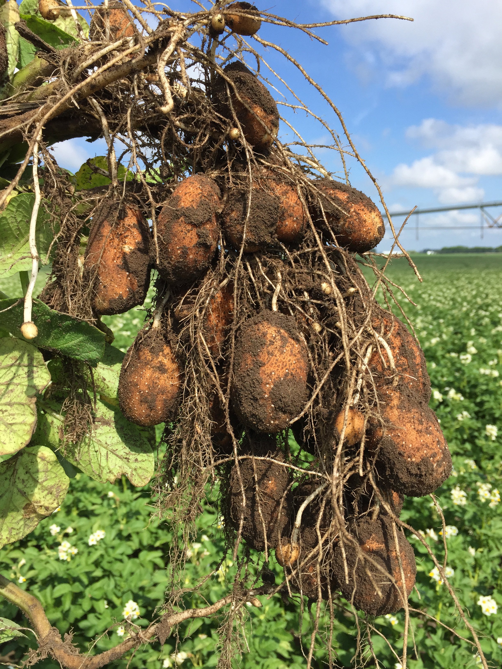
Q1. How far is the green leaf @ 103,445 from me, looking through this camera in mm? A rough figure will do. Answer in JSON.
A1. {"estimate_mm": 407}

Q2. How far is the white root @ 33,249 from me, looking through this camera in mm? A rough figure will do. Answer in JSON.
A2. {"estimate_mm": 336}

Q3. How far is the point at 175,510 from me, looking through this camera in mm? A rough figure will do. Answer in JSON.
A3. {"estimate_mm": 410}

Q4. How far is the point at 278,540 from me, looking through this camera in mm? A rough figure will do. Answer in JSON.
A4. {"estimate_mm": 378}

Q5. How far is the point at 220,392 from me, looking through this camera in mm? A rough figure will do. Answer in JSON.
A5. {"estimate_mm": 380}

